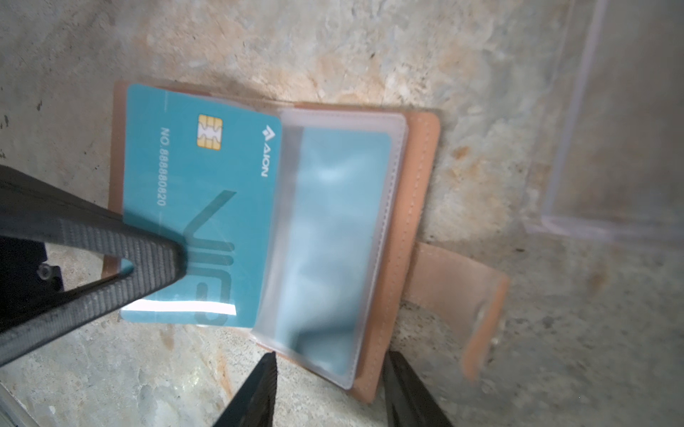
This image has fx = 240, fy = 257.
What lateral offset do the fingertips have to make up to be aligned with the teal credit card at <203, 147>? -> left by 5.1cm
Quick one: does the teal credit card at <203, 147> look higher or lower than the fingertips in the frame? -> higher
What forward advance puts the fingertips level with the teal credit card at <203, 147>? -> 3.3cm
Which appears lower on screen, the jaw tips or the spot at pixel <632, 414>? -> the spot at pixel <632, 414>
